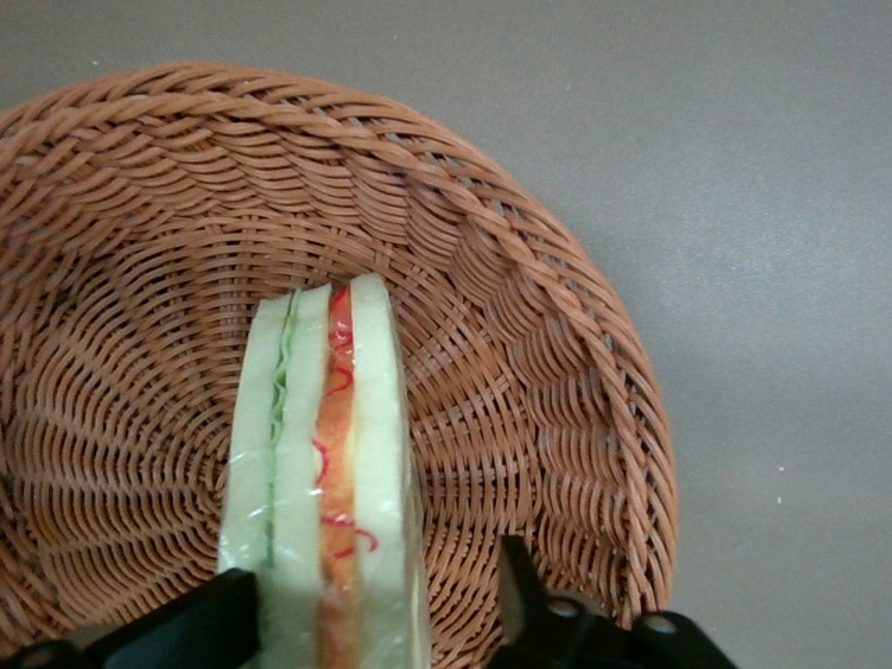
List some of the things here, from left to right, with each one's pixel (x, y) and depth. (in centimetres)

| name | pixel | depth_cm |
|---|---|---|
| brown wicker basket | [147, 216] | 19.5 |
| wrapped sandwich | [322, 503] | 13.0 |

